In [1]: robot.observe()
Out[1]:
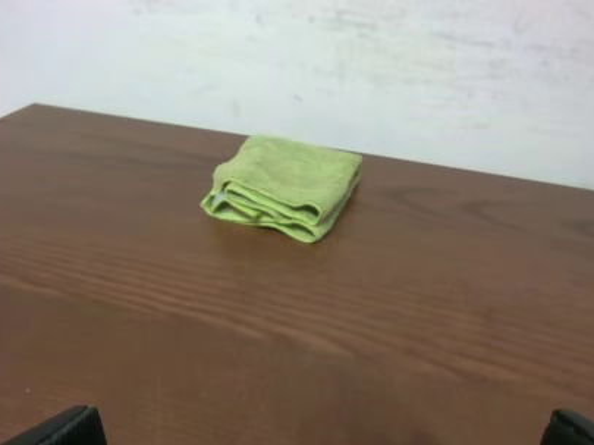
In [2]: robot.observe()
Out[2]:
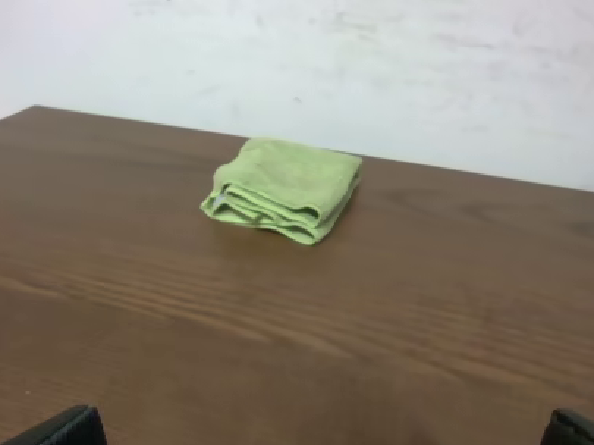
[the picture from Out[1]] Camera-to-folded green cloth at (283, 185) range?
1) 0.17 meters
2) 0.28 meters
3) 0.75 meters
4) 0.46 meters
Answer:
4
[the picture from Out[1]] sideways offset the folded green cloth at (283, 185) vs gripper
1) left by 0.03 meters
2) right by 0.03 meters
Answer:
1
